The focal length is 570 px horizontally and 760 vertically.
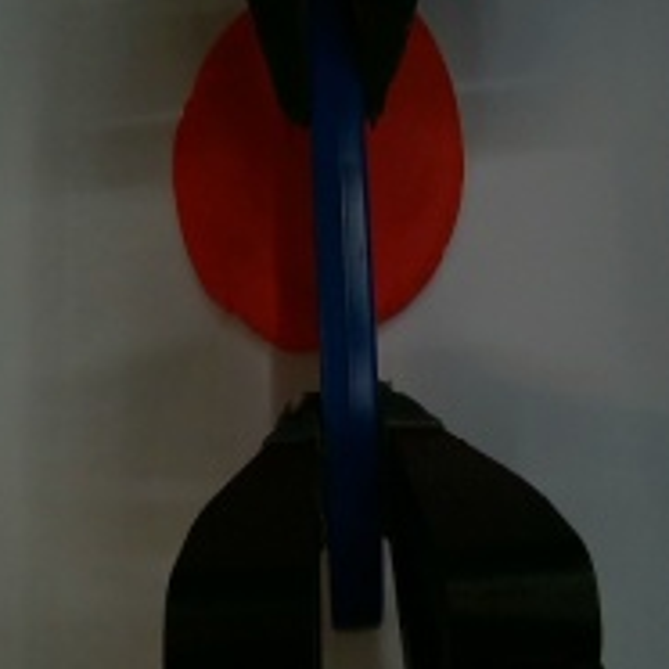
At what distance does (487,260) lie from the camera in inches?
7.09

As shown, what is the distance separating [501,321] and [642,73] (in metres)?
0.078

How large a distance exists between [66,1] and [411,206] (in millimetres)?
144

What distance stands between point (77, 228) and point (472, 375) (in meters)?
0.138

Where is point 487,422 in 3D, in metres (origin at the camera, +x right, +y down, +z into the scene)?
(0.047, 0.020, 0.173)

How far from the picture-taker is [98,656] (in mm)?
173

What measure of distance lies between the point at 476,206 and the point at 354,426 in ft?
0.295

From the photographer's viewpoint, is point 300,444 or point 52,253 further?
point 52,253

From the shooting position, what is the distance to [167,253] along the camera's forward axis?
18.9 centimetres

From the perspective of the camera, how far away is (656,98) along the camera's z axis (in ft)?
0.602

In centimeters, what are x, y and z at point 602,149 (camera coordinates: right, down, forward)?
(8.6, -4.5, 18.2)

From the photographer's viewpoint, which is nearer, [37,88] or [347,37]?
[347,37]

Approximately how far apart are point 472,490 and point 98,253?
0.492 feet

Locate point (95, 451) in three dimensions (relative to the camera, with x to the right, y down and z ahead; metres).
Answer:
(-0.078, 0.029, 0.182)

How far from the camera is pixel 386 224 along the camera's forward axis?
0.165 m

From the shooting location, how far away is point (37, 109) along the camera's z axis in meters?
0.201

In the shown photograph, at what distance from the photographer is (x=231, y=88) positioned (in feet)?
0.576

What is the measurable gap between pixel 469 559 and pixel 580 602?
1.4cm

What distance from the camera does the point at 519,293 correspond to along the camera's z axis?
0.178 m

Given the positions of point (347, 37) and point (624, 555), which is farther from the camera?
point (624, 555)

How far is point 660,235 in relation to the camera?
0.177m
